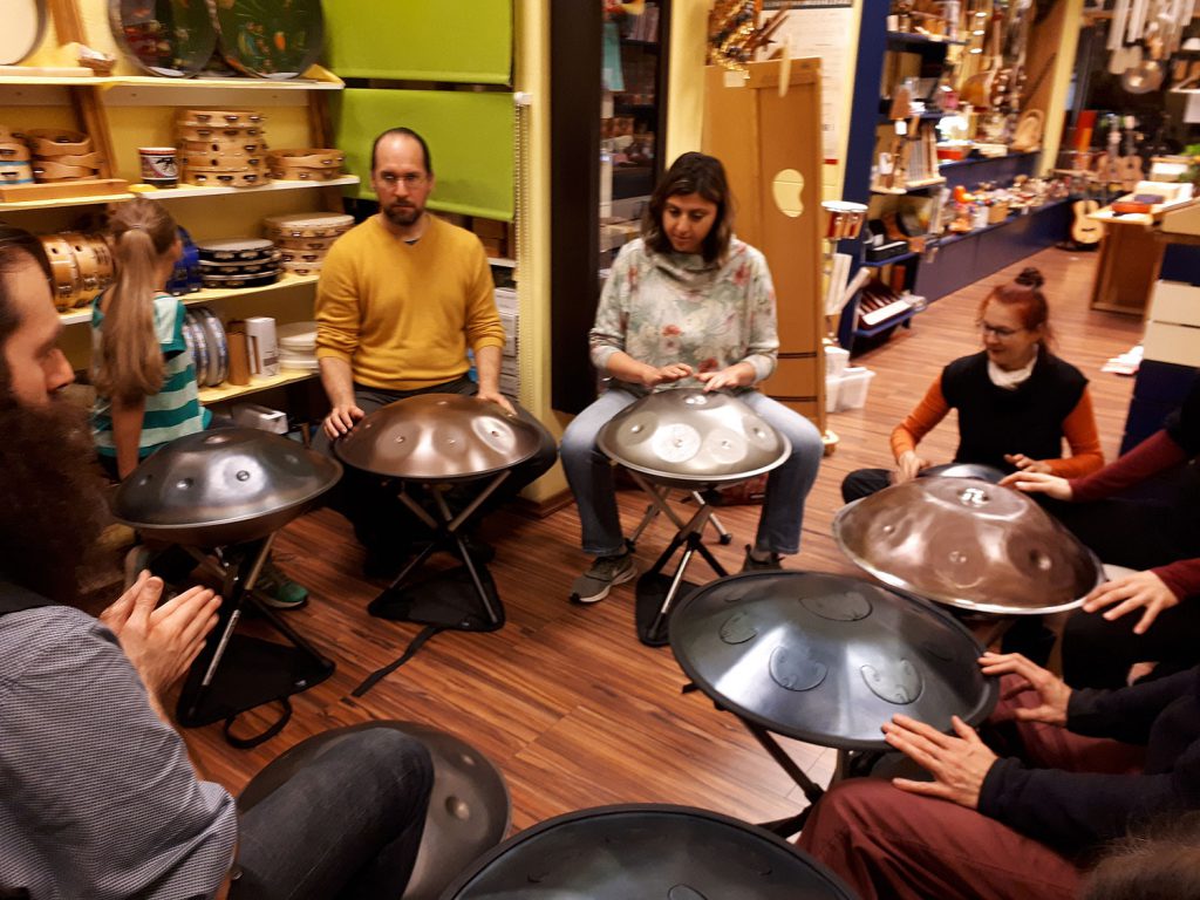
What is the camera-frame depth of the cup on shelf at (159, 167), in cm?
281.1
